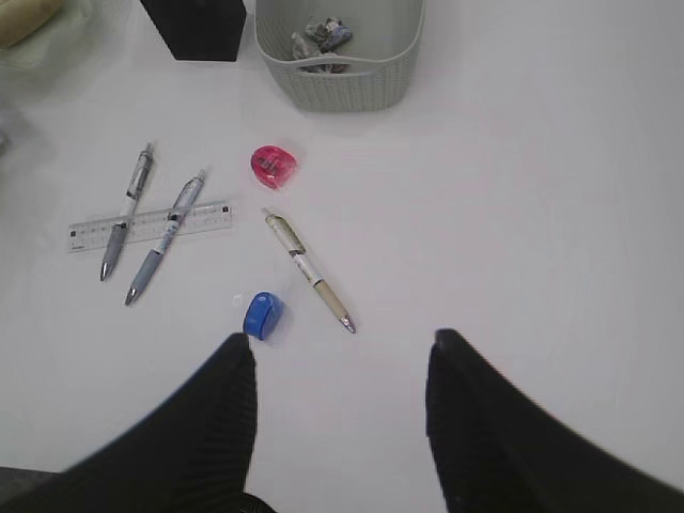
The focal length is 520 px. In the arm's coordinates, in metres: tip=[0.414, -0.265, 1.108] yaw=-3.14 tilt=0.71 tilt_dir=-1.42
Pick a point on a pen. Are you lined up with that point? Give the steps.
Pen: at (279, 224)
Going straight down, the gripper lands at: (381, 374)
Offset right in the image: about -0.092 m
Offset up in the image: about 0.137 m
Image right, in the arm's axes = (cos(yaw), sin(yaw)) = (cos(-3.14), sin(-3.14)) = (-1.000, -0.002)
Image up, in the arm's axes = (-sin(yaw), cos(yaw)) = (0.002, -1.000)
Move = offset right * image right + offset up * image up = -0.092 * (-1.000, -0.002) + 0.137 * (0.002, -1.000) = (0.092, -0.137) m
Goal = tip + move = (0.414, -0.265) + (0.092, -0.137) = (0.506, -0.402) m
Distance to move = sqrt(0.092^2 + (-0.137)^2) = 0.165 m
Lined up (within 0.02 m)? 0.165 >= 0.02, so no
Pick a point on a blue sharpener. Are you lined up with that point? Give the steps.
Blue sharpener: at (264, 312)
Going straight down, the gripper lands at: (381, 374)
Offset right in the image: about -0.095 m
Offset up in the image: about 0.050 m
Image right, in the arm's axes = (cos(yaw), sin(yaw)) = (cos(-3.14), sin(-3.14)) = (-1.000, -0.002)
Image up, in the arm's axes = (-sin(yaw), cos(yaw)) = (0.002, -1.000)
Move = offset right * image right + offset up * image up = -0.095 * (-1.000, -0.002) + 0.050 * (0.002, -1.000) = (0.095, -0.050) m
Goal = tip + move = (0.414, -0.265) + (0.095, -0.050) = (0.509, -0.315) m
Distance to move = sqrt(0.095^2 + (-0.050)^2) = 0.107 m
Lined up (within 0.02 m)? 0.107 >= 0.02, so no
